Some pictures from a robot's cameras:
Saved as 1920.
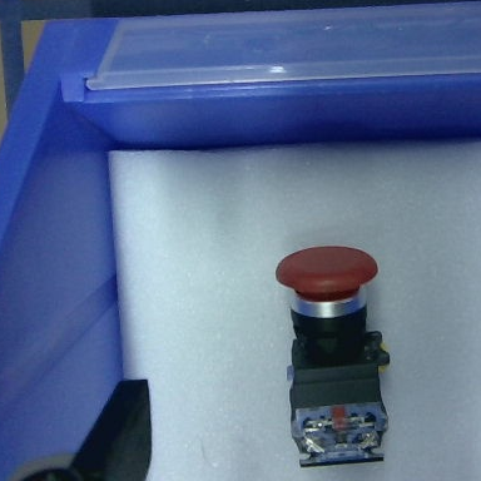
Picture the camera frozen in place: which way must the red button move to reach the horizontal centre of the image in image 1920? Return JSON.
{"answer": "left"}
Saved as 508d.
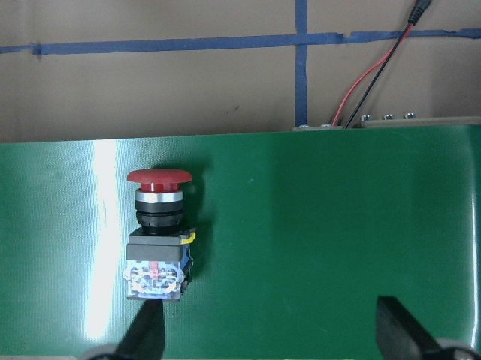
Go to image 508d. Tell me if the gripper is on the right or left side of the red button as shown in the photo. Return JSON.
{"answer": "right"}
